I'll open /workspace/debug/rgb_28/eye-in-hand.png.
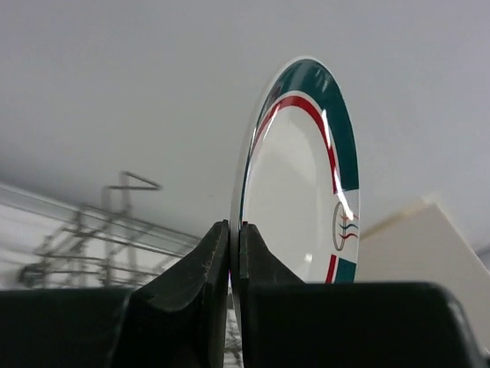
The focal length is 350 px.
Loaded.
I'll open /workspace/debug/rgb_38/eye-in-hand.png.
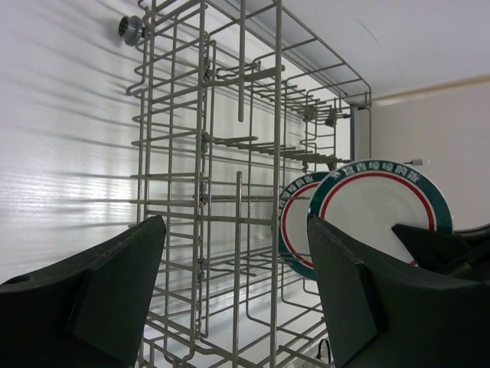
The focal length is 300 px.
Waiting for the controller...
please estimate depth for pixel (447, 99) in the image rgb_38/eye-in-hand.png Estimated at 1008 mm.
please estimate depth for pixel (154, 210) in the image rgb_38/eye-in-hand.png Pixel (154, 210) in the image rgb_38/eye-in-hand.png sits about 388 mm away.
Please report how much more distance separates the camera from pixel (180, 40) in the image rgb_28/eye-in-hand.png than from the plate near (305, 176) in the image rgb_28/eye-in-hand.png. About 272 mm.
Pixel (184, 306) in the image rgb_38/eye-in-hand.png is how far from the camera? Roughly 449 mm.
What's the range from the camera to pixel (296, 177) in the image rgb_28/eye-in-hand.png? Somewhere near 227 mm.
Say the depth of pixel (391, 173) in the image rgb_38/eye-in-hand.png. I'd estimate 424 mm.
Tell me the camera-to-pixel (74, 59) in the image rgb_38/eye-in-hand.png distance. That's 339 mm.
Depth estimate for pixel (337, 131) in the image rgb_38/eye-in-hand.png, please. Pixel (337, 131) in the image rgb_38/eye-in-hand.png sits about 911 mm away.
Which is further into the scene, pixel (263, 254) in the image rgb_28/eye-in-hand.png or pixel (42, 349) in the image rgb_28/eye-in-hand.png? Pixel (263, 254) in the image rgb_28/eye-in-hand.png is farther.
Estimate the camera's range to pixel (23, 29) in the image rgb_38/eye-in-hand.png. Looks like 303 mm.
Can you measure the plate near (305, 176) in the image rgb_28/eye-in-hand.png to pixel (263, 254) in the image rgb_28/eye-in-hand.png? Around 139 mm.
